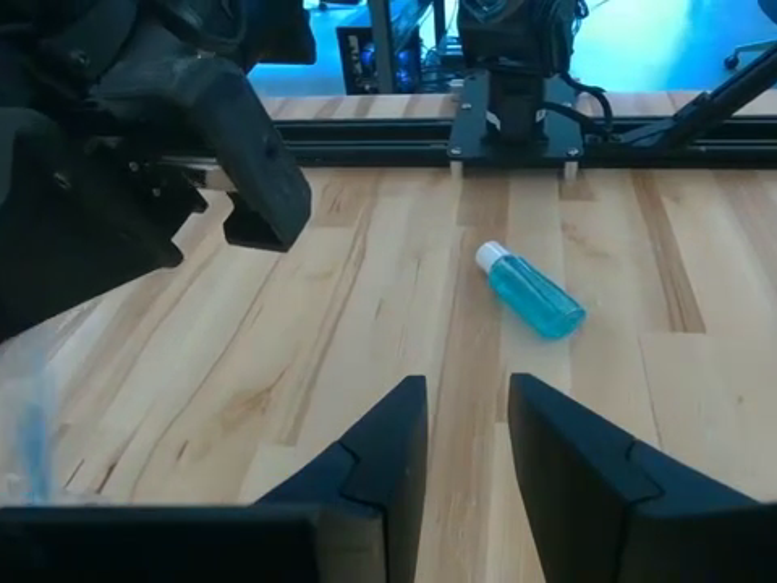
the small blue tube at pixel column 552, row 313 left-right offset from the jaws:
7.1 centimetres to the right.
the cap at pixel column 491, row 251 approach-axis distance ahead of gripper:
27.2 centimetres.
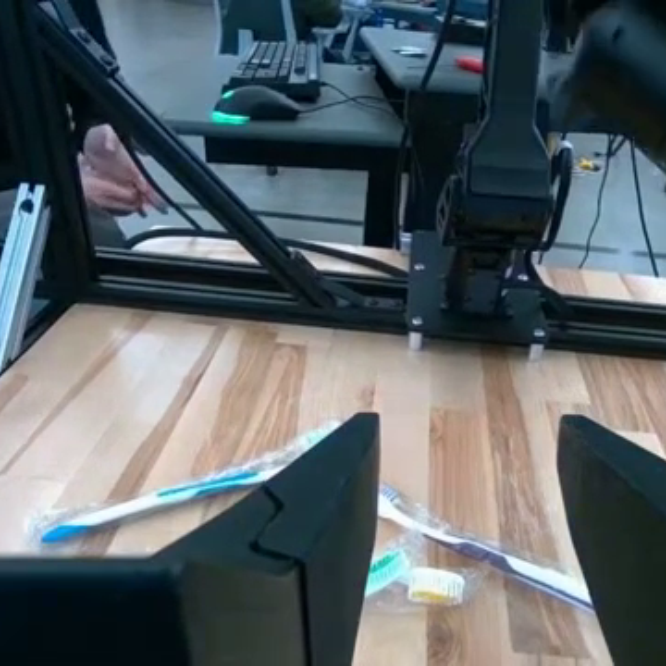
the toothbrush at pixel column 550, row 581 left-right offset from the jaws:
6.7 centimetres to the right.
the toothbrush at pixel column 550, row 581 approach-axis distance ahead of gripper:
16.9 centimetres.
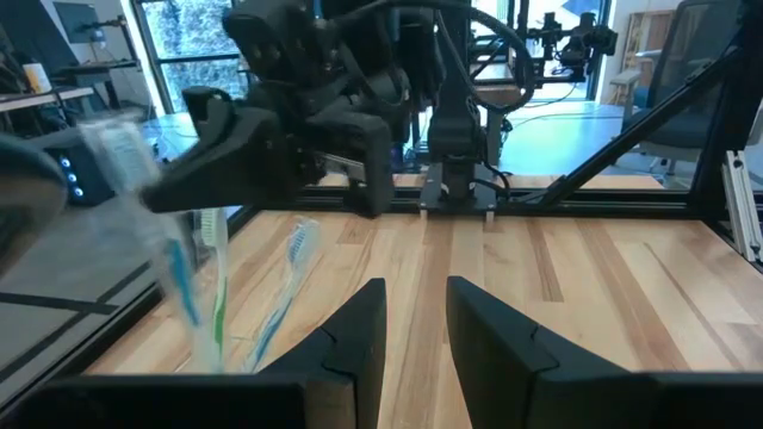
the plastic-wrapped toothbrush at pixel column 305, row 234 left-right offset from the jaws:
6.9 centimetres to the left.
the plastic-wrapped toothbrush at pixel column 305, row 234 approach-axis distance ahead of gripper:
16.8 centimetres.
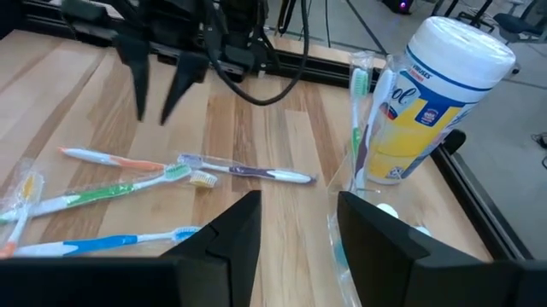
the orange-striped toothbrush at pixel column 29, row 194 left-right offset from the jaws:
25.4 centimetres to the left.
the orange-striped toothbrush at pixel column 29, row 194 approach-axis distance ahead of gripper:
14.6 centimetres.
